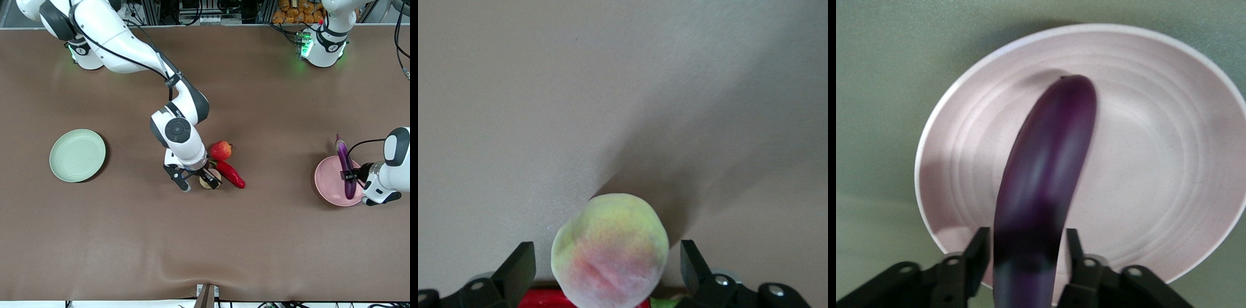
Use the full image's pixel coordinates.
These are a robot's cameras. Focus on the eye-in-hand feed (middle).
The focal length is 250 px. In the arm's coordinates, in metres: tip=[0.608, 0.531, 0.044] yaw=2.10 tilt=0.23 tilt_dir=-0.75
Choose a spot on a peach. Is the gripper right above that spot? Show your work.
Peach: at (609, 251)
Where the gripper would land: (608, 245)
Offset right in the image ≈ 0.004 m
Offset up in the image ≈ 0.003 m
Image right, in the arm's axes = (cos(yaw), sin(yaw)) = (cos(2.10), sin(2.10)) = (-0.505, 0.863)
Image up, in the arm's axes = (-sin(yaw), cos(yaw)) = (-0.863, -0.505)
Move = offset right × image right + offset up × image up = 0.004 × (-0.505, 0.863) + 0.003 × (-0.863, -0.505) = (-0.005, 0.002) m
Target = tip + move = (0.608, 0.531) + (-0.005, 0.002) = (0.603, 0.533) m
Length of the move = √((-0.005)² + 0.002²) = 0.005 m
Lined up (within 0.02 m)? 0.005 < 0.02, so yes
